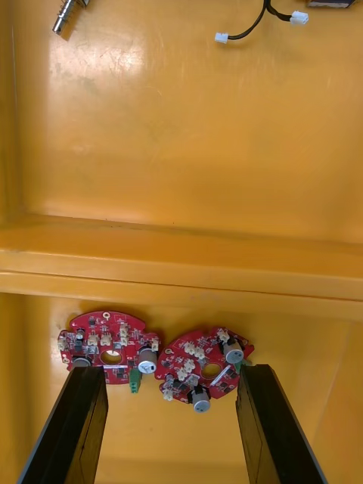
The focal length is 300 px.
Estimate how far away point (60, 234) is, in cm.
20.9
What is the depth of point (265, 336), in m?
0.274
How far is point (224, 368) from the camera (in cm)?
27.8
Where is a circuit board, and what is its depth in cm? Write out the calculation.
Position in the image: (117, 343)
Edges: (62, 330), (138, 355)
Apparent size = √((138 - 62)² + (355 - 330)²) = 80 px
True size ≈ 7.1 cm
Distance from the camera = focal length × true size / apparent size = 300 × 7.1 / 80 = 26.6 cm
